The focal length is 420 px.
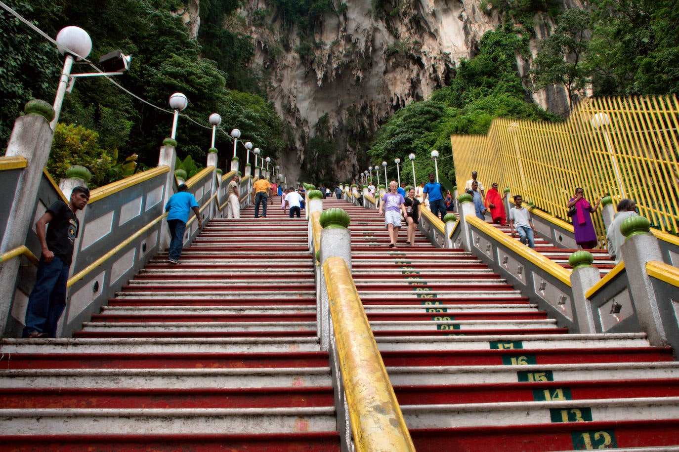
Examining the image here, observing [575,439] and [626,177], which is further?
[626,177]

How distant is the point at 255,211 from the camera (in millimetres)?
11961

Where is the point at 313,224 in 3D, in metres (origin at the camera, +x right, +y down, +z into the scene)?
(-0.32, -0.02, 5.25)

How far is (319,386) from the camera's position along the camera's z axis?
296cm

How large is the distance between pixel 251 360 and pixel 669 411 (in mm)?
2962

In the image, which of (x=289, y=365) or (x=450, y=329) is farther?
(x=450, y=329)

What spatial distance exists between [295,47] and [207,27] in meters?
10.9

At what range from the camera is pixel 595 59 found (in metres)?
22.0

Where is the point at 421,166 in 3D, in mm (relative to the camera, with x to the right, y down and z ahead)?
(5524, -3982, 28188)

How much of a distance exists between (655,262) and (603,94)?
23506 millimetres

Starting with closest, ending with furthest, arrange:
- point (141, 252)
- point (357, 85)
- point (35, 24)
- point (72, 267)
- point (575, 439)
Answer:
point (575, 439)
point (72, 267)
point (141, 252)
point (35, 24)
point (357, 85)

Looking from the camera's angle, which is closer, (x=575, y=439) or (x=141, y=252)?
(x=575, y=439)

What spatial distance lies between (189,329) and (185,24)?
31.4 meters

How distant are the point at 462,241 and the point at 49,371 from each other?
642 centimetres

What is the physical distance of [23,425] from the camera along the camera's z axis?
252 cm

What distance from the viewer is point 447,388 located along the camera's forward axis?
2.96 metres

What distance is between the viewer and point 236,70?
37094mm

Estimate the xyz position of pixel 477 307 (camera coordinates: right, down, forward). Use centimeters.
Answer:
(161, 95, 493)

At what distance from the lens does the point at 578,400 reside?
282 cm

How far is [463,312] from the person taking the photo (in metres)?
4.70

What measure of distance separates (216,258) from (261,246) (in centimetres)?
103

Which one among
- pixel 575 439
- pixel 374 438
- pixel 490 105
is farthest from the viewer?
pixel 490 105

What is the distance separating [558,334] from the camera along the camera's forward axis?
12.5 feet
